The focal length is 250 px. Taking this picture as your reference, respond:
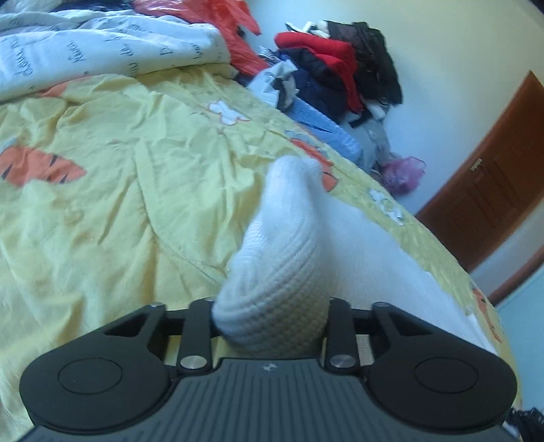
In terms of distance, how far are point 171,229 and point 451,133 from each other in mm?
2312

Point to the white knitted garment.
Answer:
(285, 258)

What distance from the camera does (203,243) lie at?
6.59 inches

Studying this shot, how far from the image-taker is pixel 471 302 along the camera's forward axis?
0.40 m

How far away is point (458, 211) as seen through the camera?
1833mm

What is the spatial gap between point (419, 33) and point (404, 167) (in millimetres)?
1214

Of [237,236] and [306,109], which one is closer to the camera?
[237,236]

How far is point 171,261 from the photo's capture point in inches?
5.84

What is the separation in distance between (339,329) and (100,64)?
13.48 inches

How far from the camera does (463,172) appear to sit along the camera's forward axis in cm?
168.3

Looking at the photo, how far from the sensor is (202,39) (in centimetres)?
34.4

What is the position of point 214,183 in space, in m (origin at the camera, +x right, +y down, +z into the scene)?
(-0.046, -0.036, 0.208)

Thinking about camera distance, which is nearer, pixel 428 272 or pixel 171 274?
pixel 171 274

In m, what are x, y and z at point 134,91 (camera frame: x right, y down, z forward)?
(-0.158, -0.159, 0.239)

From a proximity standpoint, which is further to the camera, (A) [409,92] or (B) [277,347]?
(A) [409,92]

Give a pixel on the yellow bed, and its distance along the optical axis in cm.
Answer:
(119, 190), 16.3 cm

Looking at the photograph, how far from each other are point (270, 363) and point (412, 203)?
7.785 ft

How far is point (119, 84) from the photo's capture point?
0.749ft

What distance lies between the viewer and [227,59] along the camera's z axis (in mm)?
453
